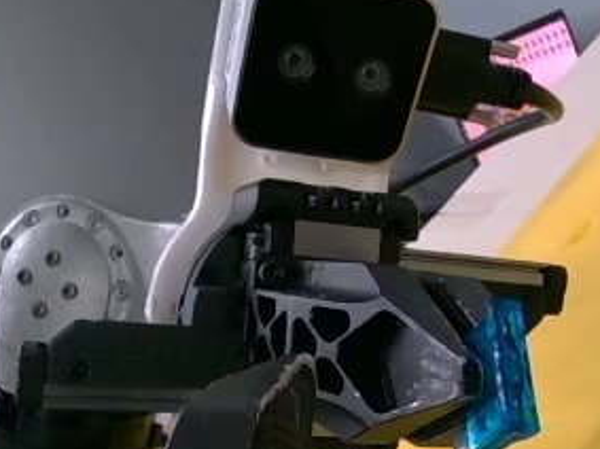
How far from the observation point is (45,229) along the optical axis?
26.9 cm

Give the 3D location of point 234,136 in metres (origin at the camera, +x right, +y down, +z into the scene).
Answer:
(-0.015, -0.020, 0.198)

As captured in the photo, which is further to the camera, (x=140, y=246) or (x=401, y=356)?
(x=140, y=246)

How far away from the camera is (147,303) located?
23.6 cm

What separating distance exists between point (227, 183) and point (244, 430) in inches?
5.20

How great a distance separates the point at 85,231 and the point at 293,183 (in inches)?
3.90

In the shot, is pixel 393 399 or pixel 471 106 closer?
pixel 393 399

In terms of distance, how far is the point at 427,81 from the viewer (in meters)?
0.21

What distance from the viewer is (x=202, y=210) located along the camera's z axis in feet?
0.68

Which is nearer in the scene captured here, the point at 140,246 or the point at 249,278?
the point at 249,278

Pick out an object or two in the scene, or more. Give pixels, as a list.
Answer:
- small blue fuse [499,378]

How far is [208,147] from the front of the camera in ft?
0.66

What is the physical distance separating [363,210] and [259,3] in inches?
1.95

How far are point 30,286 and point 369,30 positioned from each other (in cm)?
13.9

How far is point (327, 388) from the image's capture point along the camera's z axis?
153 mm

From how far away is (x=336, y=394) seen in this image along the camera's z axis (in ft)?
0.48

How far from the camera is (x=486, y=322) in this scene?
0.406 feet

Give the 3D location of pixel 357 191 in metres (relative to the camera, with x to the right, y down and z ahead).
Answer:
(0.013, -0.007, 0.191)
